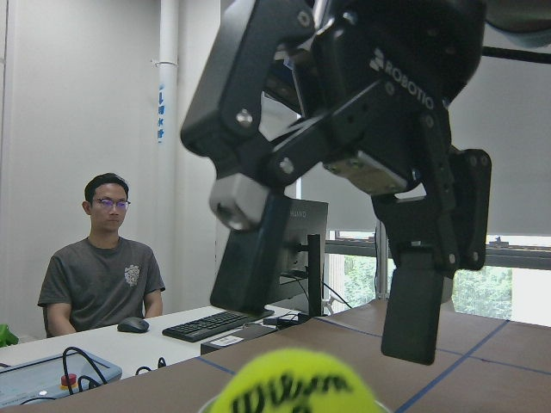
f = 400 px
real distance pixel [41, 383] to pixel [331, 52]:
38.0 inches
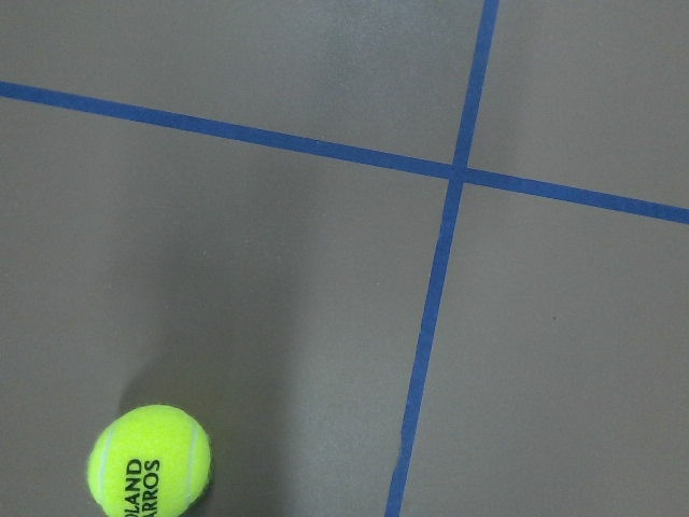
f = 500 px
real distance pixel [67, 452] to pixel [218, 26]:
12.0 inches
